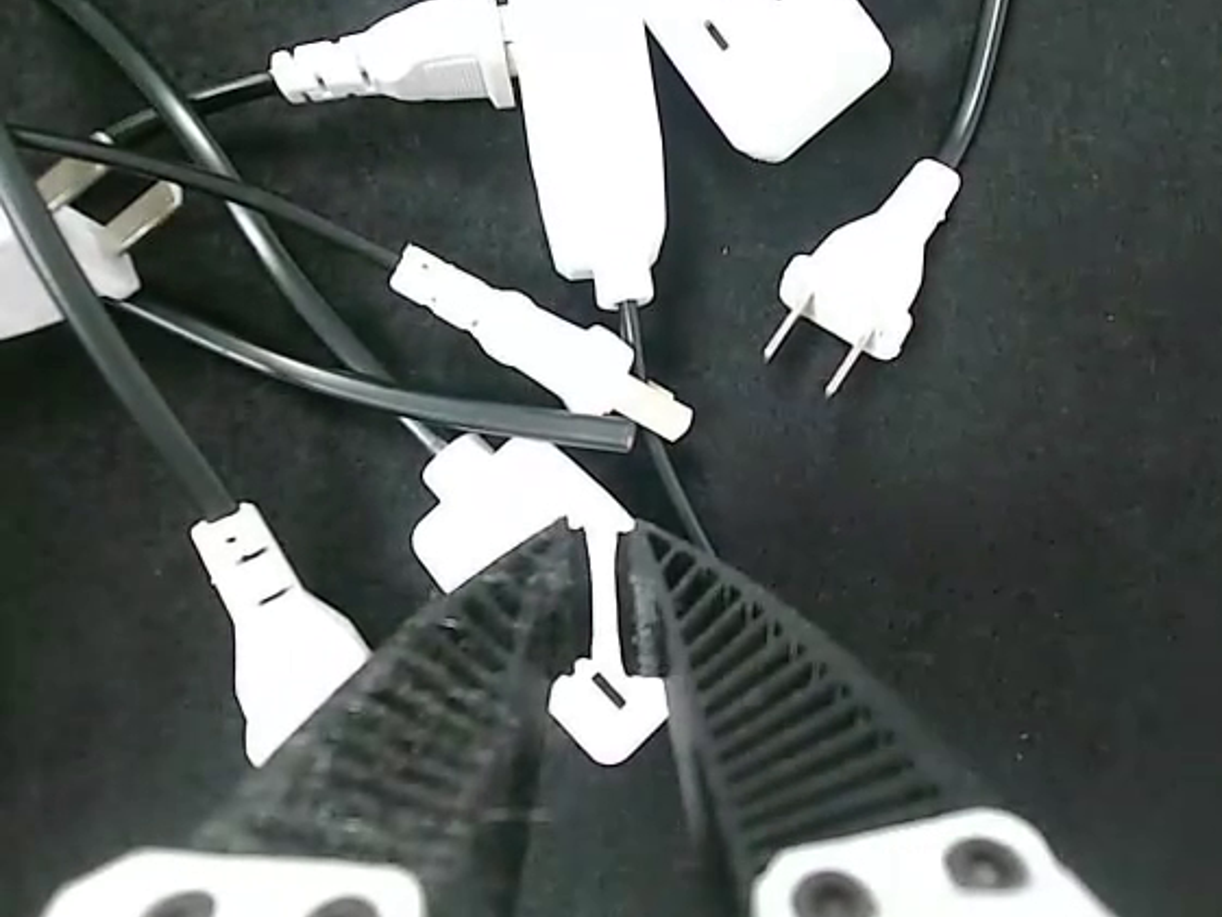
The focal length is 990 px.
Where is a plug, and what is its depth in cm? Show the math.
Pixel: (854, 288)
Edge pixels: (811, 255), (918, 291)
Size in pixels = sqrt((918 - 811)^2 + (291 - 255)^2) = 113 px
Actual size ≈ 2.0 cm
Distance from the camera = focal length * actual size / size in pixels = 990 * 2.0 / 113 = 17.5 cm
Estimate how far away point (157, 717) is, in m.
0.16
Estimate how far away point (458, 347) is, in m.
0.18
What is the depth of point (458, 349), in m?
0.18
